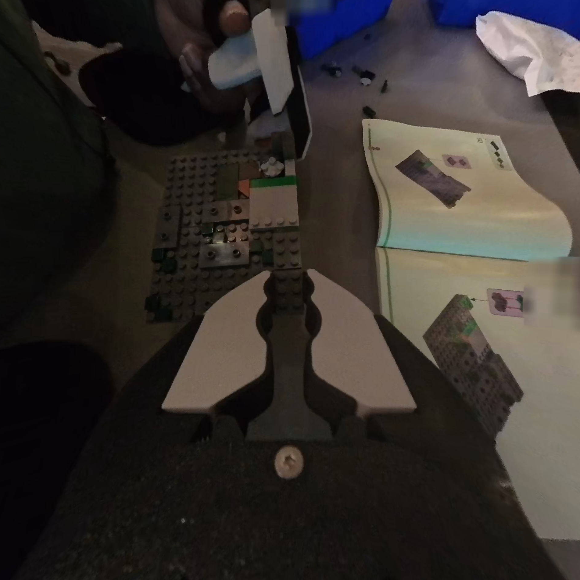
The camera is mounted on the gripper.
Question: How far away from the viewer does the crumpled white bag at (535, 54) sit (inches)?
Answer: 12.8

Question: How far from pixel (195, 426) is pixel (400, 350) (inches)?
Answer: 2.5

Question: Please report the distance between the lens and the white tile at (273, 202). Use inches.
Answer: 6.3

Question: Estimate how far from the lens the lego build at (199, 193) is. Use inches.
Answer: 6.7

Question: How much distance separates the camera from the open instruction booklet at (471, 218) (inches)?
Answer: 8.8

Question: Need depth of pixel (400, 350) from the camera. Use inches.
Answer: 3.1

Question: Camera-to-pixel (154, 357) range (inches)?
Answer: 3.0

